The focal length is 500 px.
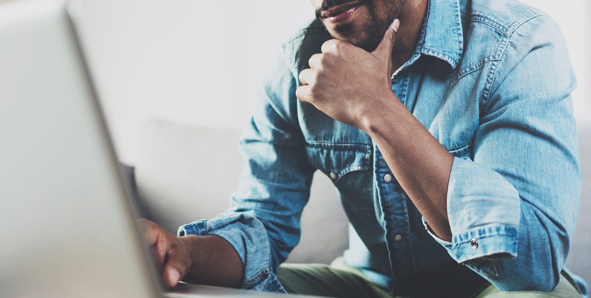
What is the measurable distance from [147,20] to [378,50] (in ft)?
5.84

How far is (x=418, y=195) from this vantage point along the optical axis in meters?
0.71

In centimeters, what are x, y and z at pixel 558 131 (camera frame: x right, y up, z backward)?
(39, 3, -75)

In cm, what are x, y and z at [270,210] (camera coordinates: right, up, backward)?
(-5, -12, -101)

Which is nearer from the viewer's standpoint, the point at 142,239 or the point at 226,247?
the point at 142,239

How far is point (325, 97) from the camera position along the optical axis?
812 mm

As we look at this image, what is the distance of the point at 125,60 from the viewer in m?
2.38

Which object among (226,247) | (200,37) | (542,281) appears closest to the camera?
(542,281)

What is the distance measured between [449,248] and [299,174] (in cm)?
42

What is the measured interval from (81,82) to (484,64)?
689 mm

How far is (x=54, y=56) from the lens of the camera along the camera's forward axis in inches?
13.1

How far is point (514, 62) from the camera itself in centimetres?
80

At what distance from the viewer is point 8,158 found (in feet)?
1.27

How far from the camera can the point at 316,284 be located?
1112 mm

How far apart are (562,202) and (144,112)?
202 cm

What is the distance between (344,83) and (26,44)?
52 cm

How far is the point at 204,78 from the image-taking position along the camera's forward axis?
2367mm

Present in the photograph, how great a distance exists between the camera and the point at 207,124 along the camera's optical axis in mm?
2371

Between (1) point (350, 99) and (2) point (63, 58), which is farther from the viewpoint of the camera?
(1) point (350, 99)

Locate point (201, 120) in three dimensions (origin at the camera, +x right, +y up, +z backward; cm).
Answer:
(-44, 13, -237)

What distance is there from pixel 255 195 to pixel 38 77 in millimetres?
698

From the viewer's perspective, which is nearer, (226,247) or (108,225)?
(108,225)

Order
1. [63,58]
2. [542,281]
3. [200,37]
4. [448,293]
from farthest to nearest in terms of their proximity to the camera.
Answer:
[200,37]
[448,293]
[542,281]
[63,58]
